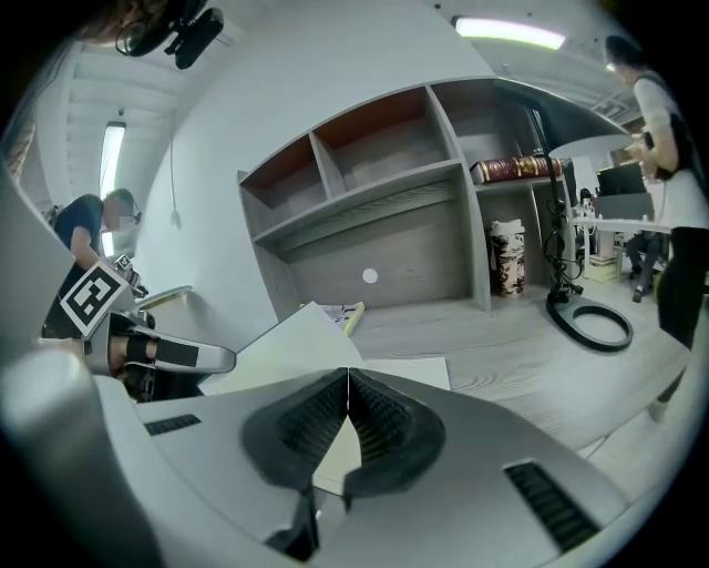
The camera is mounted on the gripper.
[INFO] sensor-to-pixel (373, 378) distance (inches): 4
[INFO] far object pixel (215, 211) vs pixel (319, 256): pixel (215, 211)
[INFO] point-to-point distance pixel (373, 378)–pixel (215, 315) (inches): 50
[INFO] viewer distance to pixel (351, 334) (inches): 16
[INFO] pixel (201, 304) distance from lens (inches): 39
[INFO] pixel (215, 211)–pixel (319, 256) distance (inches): 27
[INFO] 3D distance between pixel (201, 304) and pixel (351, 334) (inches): 49
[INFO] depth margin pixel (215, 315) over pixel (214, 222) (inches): 9
